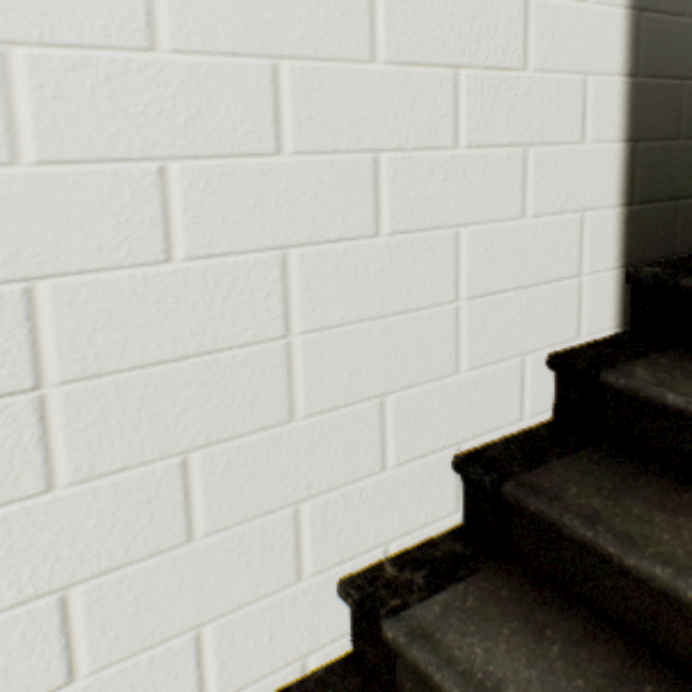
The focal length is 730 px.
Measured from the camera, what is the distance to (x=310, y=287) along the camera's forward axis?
1.40m

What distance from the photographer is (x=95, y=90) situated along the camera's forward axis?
1135 millimetres

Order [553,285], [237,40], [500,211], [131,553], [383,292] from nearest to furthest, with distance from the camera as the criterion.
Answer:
[237,40]
[131,553]
[383,292]
[500,211]
[553,285]

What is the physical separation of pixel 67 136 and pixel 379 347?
0.68 m

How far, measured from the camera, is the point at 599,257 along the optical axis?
180cm

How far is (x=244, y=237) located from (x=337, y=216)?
186 mm

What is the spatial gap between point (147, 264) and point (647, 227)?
131 centimetres

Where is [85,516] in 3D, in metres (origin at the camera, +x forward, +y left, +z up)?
(1.31, 0.40, -0.26)

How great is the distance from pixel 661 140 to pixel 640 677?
4.24ft

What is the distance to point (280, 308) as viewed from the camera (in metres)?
1.38

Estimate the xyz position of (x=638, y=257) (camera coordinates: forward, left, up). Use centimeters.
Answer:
(188, -80, 24)

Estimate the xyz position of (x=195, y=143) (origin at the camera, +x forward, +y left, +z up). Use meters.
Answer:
(1.23, 0.24, 0.34)

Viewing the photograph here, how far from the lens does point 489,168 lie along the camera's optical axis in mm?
1547

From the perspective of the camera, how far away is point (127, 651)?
1.41 metres

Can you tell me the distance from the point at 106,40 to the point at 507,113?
2.69 ft

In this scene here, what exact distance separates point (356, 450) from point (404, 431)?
12 centimetres

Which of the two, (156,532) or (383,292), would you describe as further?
(383,292)

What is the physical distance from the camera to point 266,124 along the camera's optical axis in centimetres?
128

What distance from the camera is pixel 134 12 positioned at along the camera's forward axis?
1129mm

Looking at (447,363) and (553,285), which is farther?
(553,285)

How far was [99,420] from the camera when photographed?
1.28 m

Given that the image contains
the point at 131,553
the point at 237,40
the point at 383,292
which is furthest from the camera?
the point at 383,292

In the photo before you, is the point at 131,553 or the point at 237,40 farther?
the point at 131,553
